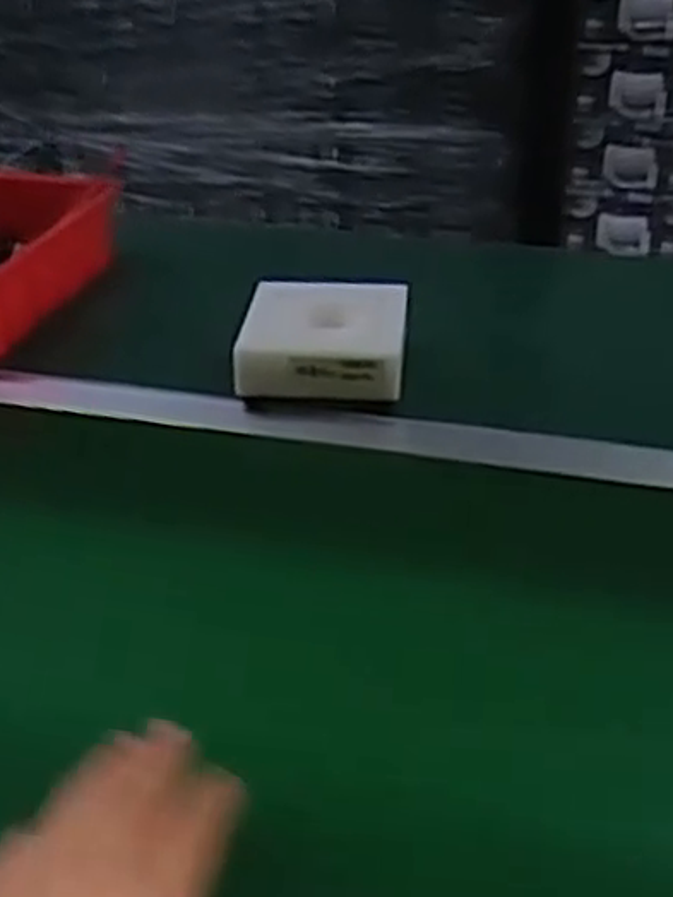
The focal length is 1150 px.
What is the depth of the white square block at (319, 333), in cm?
85.0
